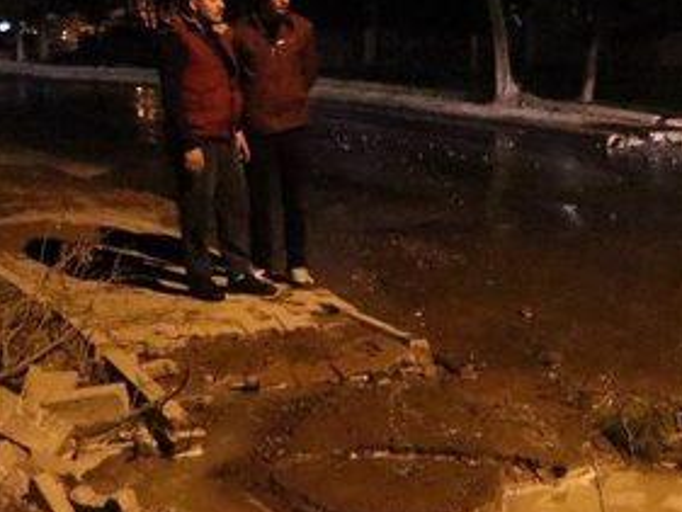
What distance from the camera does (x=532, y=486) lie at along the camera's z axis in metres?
5.26

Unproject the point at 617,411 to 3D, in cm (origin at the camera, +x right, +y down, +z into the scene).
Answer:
(129, 73, 585)

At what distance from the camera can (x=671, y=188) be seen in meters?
13.8

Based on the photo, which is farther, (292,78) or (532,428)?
(292,78)

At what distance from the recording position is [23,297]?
22.9 ft

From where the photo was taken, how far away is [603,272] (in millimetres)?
9387

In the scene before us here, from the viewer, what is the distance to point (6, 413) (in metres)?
5.21

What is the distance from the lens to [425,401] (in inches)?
239

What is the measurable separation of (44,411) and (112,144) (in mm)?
12241

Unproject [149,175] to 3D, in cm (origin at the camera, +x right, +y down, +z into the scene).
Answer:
(-210, -88, 1432)

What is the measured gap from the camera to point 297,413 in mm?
6022

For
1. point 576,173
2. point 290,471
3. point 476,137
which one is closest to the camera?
point 290,471

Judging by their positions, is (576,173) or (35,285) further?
(576,173)

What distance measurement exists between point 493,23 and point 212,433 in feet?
61.6

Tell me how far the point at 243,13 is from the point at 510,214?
4.59 meters

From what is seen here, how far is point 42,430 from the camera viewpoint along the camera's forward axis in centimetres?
525

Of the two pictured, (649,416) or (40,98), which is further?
(40,98)

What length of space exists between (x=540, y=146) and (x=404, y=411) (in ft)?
40.3

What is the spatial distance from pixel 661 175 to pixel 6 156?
8001mm

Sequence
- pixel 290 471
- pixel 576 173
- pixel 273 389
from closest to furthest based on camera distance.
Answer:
pixel 290 471, pixel 273 389, pixel 576 173

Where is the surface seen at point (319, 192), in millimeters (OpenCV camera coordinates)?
(-216, -645, 13166)

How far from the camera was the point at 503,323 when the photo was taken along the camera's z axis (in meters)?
7.89

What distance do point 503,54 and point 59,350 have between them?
1831cm
